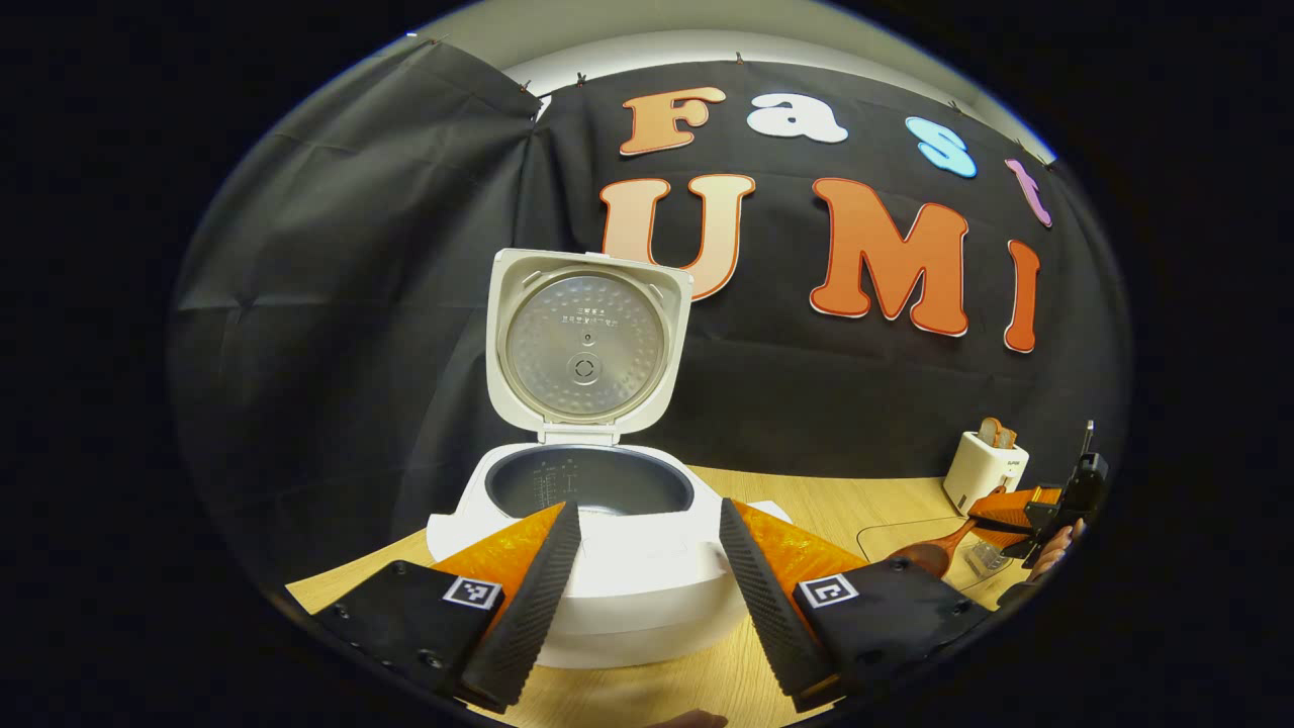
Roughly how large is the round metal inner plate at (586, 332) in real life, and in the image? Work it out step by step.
Actual size ≈ 19.7 cm
Edges: (508, 326), (662, 365)
Size in pixels = √((662 − 508)² + (365 − 326)²) = 159 px
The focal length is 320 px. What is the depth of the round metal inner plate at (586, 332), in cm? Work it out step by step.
Depth = focal length × actual size ÷ size in pixels = 320 × 19.7 ÷ 159 = 39.6 cm
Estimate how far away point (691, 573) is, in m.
0.129
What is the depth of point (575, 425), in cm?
40.6
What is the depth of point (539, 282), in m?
0.332
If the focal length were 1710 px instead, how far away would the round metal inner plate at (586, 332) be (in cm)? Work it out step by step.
Depth = focal length × actual size ÷ size in pixels = 1710 × 19.7 ÷ 159 = 211.9 cm
